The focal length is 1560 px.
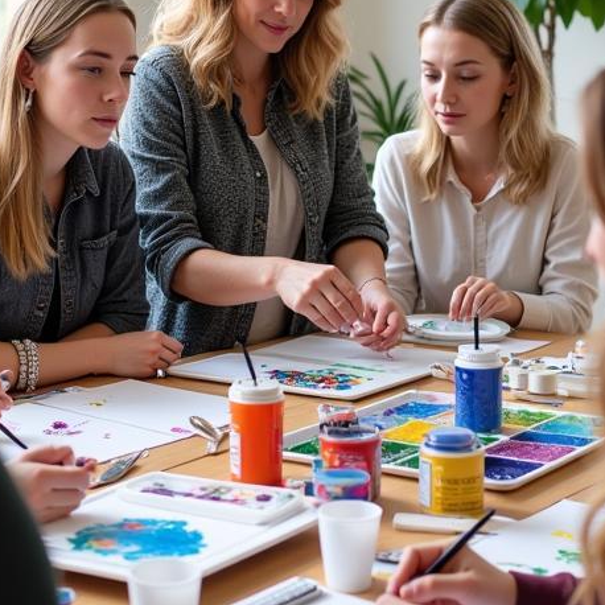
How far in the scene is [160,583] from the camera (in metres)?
1.34

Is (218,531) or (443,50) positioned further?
(443,50)

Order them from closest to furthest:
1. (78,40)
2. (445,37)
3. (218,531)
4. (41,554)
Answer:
(41,554)
(218,531)
(78,40)
(445,37)

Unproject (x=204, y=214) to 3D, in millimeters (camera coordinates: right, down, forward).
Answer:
(-182, -162, 2883)

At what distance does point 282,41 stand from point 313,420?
957 mm

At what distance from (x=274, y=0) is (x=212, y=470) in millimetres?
1177

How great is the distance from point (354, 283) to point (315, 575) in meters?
1.39

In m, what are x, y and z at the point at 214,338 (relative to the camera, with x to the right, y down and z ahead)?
(-0.16, 0.07, 2.86)

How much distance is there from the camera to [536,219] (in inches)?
122

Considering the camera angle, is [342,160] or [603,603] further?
[342,160]

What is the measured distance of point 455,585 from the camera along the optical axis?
143 cm

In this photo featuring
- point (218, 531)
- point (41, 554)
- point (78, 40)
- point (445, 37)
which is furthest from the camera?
point (445, 37)

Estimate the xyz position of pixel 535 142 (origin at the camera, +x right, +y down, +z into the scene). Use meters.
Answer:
(0.47, -0.32, 3.13)

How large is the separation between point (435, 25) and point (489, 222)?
16.1 inches

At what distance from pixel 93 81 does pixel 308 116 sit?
63cm

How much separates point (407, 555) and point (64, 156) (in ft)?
4.30

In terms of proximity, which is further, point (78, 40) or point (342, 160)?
point (342, 160)

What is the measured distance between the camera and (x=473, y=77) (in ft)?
10.1

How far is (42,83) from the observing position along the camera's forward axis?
2.53m

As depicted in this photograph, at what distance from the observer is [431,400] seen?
231 centimetres

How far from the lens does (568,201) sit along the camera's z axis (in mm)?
3112

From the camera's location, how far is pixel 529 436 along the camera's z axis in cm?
213

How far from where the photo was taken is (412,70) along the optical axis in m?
5.07
